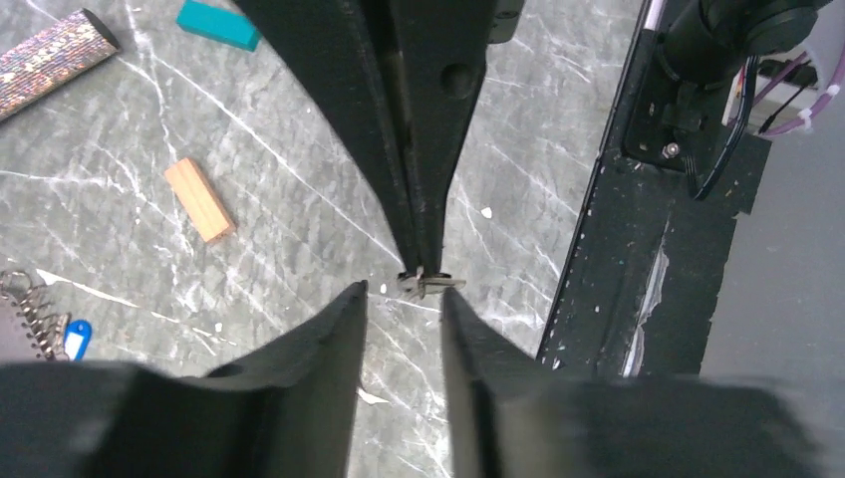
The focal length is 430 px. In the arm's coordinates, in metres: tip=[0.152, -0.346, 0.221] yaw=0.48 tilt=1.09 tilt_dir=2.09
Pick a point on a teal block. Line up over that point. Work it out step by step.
Teal block: at (203, 20)
Where the gripper would land: (428, 313)
Offset right in the image ≈ -0.208 m
Offset up in the image ≈ 0.259 m
Image right, in the arm's axes = (cos(yaw), sin(yaw)) = (cos(0.48), sin(0.48)) = (0.887, 0.462)
Image up, in the arm's axes = (-sin(yaw), cos(yaw)) = (-0.462, 0.887)
Move = offset right · image right + offset up · image up = -0.208 · (0.887, 0.462) + 0.259 · (-0.462, 0.887) = (-0.304, 0.134) m
New position = tip + move = (0.152, -0.346) + (-0.304, 0.134) = (-0.152, -0.212) m
Length of the move = √((-0.304)² + 0.134²) = 0.332 m
Already lined up (within 0.02 m)? 0.332 ≥ 0.02, so no
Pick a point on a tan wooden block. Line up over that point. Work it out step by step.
Tan wooden block: at (183, 174)
Where the gripper would land: (428, 313)
Offset right in the image ≈ -0.210 m
Offset up in the image ≈ 0.113 m
Image right, in the arm's axes = (cos(yaw), sin(yaw)) = (cos(0.48), sin(0.48)) = (0.887, 0.462)
Image up, in the arm's axes = (-sin(yaw), cos(yaw)) = (-0.462, 0.887)
Move = offset right · image right + offset up · image up = -0.210 · (0.887, 0.462) + 0.113 · (-0.462, 0.887) = (-0.238, 0.003) m
New position = tip + move = (0.152, -0.346) + (-0.238, 0.003) = (-0.086, -0.343) m
Length of the move = √((-0.238)² + 0.003²) = 0.238 m
Already lined up (within 0.02 m)? 0.238 ≥ 0.02, so no
